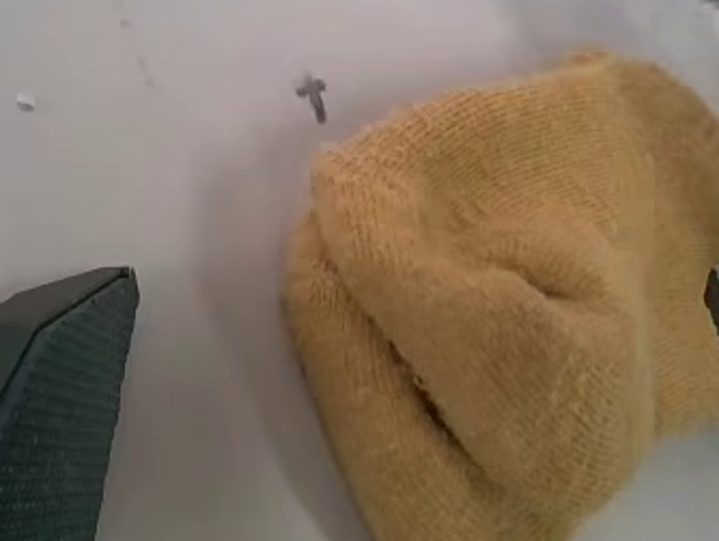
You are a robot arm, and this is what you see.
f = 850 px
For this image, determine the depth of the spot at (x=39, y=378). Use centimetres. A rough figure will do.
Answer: 7
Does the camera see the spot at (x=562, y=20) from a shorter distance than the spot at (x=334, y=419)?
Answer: No
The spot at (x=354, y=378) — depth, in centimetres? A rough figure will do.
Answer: 12
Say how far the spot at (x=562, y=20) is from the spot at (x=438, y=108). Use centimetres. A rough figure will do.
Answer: 9
